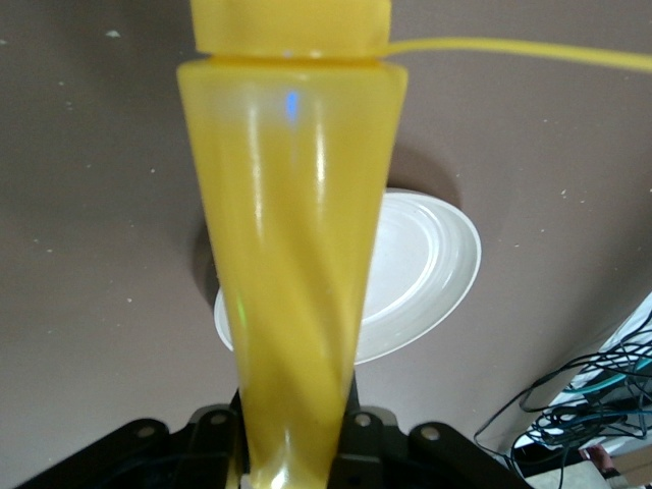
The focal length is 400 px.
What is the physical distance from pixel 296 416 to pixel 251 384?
0.049ft

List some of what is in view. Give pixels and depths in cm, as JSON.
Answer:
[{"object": "bottle", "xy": [295, 256], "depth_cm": 10.0}]

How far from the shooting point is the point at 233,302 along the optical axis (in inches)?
3.97

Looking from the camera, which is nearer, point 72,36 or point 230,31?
point 230,31

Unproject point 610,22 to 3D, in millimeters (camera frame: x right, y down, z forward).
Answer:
(161, -128, 224)

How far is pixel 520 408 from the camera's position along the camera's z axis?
72.0 cm

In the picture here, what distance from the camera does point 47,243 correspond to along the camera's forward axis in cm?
22.7

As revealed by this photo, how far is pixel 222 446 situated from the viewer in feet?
0.344

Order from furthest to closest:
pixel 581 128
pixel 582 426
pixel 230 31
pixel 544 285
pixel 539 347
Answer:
1. pixel 582 426
2. pixel 539 347
3. pixel 544 285
4. pixel 581 128
5. pixel 230 31

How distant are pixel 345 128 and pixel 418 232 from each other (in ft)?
0.615

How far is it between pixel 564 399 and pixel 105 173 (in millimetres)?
850

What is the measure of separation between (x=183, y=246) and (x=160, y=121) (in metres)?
0.085

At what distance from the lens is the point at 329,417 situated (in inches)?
4.29

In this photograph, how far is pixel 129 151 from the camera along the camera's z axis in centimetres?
20.2

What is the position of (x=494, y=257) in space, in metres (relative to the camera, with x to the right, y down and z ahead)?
(0.150, 0.010, 0.356)

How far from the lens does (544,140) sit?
27.2cm

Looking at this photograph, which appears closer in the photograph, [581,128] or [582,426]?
[581,128]

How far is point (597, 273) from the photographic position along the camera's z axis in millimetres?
430
